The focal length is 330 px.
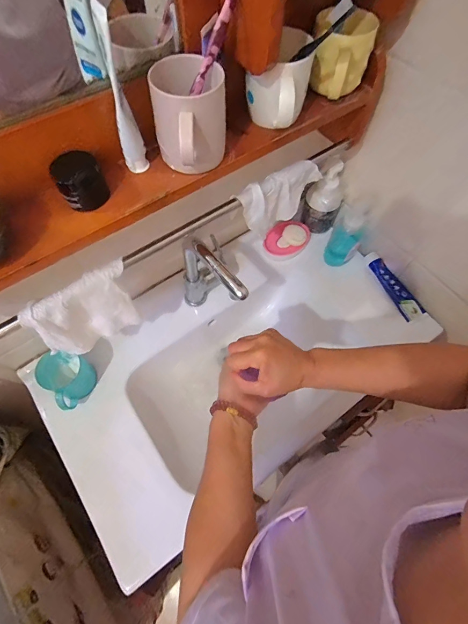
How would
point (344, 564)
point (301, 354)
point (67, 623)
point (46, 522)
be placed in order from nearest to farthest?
1. point (344, 564)
2. point (301, 354)
3. point (67, 623)
4. point (46, 522)

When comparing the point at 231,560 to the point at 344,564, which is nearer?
the point at 344,564

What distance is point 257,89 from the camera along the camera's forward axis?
0.431m

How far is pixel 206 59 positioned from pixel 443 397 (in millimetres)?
484

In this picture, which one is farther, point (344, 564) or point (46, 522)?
point (46, 522)

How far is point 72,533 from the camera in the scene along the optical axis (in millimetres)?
688

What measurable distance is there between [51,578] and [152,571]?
0.181 metres

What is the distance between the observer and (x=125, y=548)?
56.2 cm

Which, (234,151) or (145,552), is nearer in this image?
(234,151)

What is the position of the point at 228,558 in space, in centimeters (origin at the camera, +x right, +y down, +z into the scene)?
(-0.6, 25.2, 33.8)

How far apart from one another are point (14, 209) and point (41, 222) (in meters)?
0.031

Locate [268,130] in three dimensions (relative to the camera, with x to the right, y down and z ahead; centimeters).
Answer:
(5.0, -26.4, 48.0)

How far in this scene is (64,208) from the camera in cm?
41.1

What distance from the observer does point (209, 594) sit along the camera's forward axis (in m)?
0.291

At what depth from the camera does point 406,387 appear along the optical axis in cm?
42.2

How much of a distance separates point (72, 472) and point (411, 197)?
2.731ft

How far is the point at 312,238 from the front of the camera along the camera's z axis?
0.818m

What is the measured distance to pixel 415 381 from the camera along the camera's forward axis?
41.9 cm

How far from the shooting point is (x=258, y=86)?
16.74 inches

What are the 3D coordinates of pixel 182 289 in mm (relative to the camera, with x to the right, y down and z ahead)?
(-117, -51, 753)

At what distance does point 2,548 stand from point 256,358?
508 millimetres

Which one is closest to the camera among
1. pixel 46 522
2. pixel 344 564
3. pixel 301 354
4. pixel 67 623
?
pixel 344 564

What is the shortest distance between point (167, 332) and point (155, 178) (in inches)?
15.43
